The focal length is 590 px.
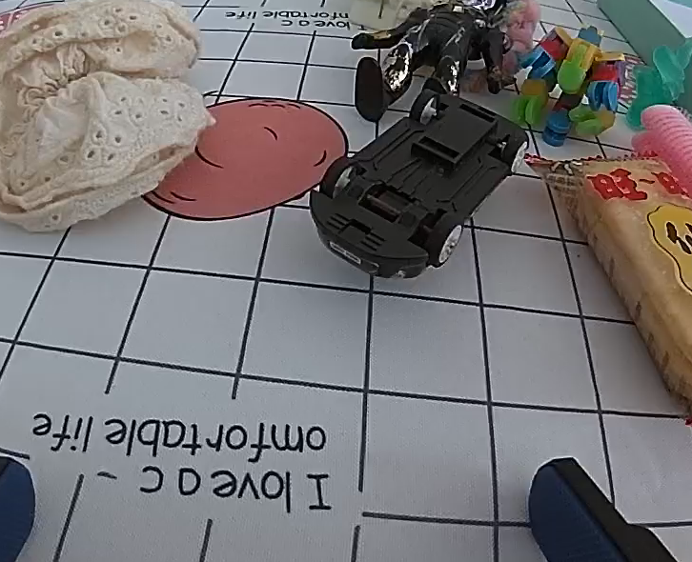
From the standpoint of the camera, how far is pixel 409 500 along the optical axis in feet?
0.37

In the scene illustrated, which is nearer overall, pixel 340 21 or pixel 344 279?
pixel 344 279

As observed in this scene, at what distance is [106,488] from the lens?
108mm

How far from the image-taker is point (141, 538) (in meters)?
0.10

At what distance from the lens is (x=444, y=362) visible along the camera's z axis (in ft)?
0.45

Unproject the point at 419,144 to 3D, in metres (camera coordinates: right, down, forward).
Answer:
(0.020, -0.036, 0.150)

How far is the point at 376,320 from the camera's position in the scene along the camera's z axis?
0.14 metres

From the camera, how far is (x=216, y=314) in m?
0.14

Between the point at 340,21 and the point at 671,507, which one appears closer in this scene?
the point at 671,507

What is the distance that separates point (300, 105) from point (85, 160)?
0.09 m

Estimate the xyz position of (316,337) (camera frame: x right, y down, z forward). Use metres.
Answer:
(-0.007, 0.013, 0.139)

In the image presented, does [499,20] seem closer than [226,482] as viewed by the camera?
No

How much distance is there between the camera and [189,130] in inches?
6.14

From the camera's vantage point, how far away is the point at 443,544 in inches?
4.26

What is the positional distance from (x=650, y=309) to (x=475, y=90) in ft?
0.40

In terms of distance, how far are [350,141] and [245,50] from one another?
0.08 meters

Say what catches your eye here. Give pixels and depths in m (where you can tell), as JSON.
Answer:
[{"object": "snack packet", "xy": [678, 281], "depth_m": 0.127}, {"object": "cream lace cloth", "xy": [76, 110]}, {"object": "black toy car", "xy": [418, 200], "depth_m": 0.139}]

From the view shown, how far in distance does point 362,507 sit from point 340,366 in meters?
0.03
